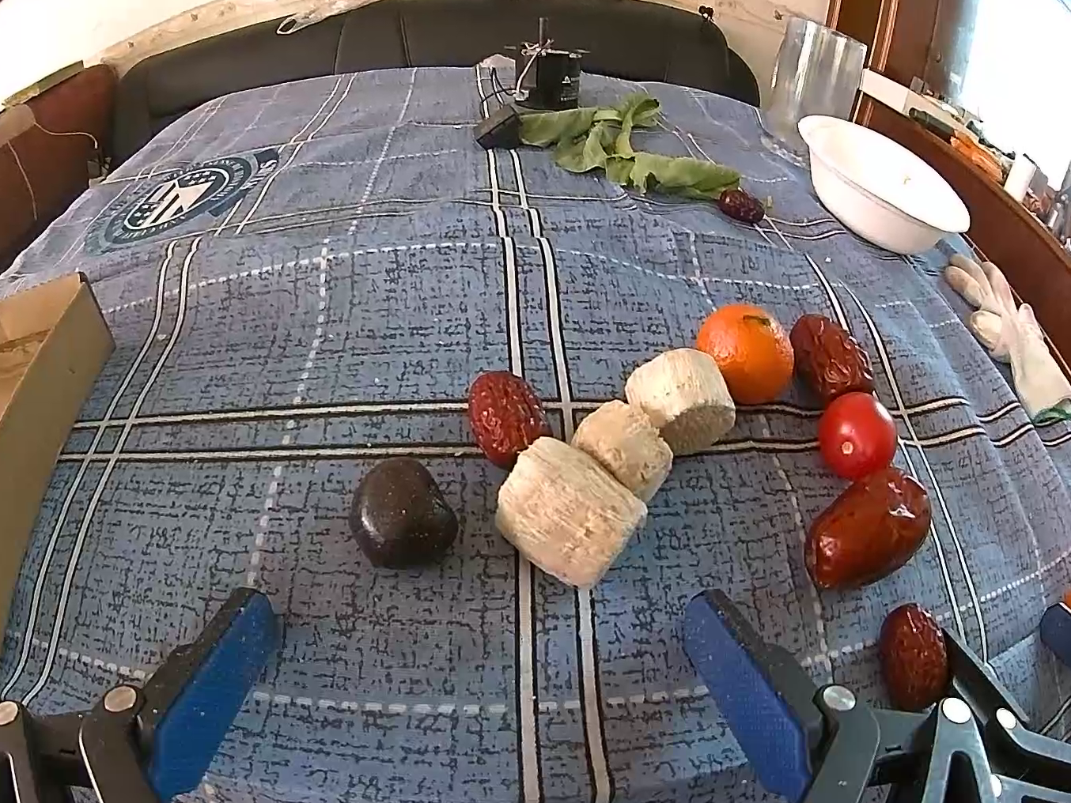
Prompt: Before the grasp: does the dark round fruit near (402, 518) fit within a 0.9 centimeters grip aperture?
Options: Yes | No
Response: No

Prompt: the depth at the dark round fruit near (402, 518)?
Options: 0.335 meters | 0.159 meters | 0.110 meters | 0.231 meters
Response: 0.110 meters

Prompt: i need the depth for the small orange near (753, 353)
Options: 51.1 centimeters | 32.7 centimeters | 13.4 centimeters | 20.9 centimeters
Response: 13.4 centimeters

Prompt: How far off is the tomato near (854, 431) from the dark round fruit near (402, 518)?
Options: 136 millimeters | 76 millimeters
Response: 136 millimeters

